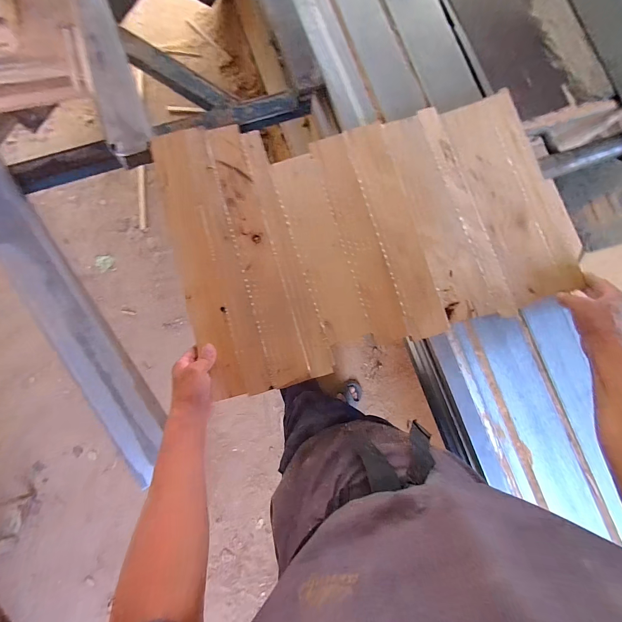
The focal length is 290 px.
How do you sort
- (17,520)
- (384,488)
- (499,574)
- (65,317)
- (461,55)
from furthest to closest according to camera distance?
1. (17,520)
2. (461,55)
3. (65,317)
4. (384,488)
5. (499,574)

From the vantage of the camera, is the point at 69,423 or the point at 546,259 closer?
the point at 546,259

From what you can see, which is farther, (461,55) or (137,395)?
(461,55)

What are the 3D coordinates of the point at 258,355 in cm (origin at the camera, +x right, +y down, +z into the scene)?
(-9.1, 7.7, 50.4)

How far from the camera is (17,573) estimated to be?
116.9 centimetres

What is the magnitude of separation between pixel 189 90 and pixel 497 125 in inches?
24.97

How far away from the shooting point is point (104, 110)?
550mm

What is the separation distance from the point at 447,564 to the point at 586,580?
8.8 centimetres

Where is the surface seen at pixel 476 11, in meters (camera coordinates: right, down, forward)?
(0.369, -0.667, 0.651)

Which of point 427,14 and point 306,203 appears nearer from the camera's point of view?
point 306,203

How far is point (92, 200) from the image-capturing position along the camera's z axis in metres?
1.34

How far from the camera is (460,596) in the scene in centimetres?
19.4

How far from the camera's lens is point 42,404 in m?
1.26

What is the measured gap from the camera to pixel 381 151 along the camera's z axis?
0.55 meters

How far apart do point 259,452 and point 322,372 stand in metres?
0.94

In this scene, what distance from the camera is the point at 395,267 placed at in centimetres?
52.9

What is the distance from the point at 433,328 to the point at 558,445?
31.7 cm

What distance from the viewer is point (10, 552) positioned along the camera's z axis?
118.4 cm

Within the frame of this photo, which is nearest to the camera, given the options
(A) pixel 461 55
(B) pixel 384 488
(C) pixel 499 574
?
(C) pixel 499 574

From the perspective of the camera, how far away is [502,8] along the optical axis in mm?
647

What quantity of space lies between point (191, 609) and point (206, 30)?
7.059 feet

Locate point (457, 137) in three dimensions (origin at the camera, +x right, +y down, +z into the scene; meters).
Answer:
(0.280, -0.331, 0.557)

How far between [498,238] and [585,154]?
13.99 inches
